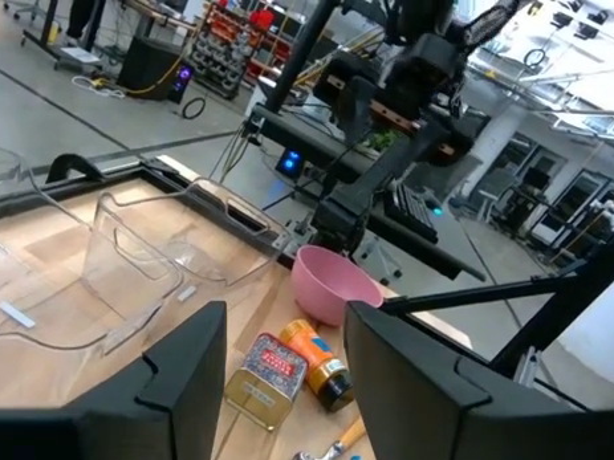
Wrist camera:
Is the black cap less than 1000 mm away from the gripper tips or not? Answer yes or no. Yes.
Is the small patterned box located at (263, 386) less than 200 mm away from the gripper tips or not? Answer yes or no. No.
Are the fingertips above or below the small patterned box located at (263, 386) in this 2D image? Above.
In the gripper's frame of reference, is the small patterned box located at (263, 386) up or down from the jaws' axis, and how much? Down by 219 mm.
